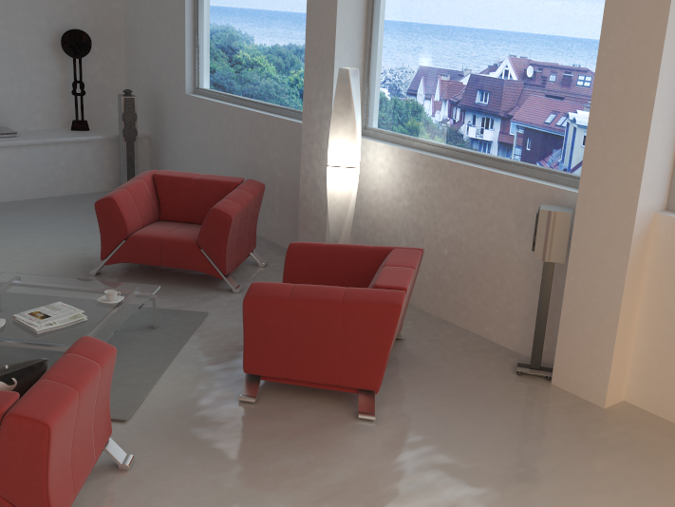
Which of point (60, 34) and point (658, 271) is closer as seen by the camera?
point (658, 271)

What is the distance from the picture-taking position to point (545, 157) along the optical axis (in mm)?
5568

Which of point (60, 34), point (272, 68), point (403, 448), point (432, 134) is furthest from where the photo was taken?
point (60, 34)

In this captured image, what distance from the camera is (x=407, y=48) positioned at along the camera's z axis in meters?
6.44

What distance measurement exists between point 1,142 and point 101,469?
5.63 metres

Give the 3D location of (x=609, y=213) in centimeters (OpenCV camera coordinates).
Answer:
(157, -23, 486)

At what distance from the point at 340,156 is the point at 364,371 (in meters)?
2.11

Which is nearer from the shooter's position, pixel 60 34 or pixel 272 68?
pixel 272 68

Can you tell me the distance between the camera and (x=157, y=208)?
726 centimetres

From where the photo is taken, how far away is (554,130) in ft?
18.0

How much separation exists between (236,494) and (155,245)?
10.1ft

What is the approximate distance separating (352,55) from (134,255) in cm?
237

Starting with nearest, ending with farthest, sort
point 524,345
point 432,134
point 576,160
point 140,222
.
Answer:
1. point 576,160
2. point 524,345
3. point 432,134
4. point 140,222

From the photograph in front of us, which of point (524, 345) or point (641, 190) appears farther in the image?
point (524, 345)

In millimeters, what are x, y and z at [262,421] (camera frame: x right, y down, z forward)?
(-422, 942, 4720)

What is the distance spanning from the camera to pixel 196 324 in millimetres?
6000

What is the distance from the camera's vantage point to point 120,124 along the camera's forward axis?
9354mm

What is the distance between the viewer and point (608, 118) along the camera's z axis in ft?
15.7

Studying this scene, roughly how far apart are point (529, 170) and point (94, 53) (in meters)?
6.11

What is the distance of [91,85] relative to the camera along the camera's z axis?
989 centimetres

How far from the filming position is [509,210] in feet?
18.7

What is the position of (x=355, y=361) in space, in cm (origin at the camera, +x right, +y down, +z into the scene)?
(10, 62, 481)

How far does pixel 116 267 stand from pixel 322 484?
12.0ft
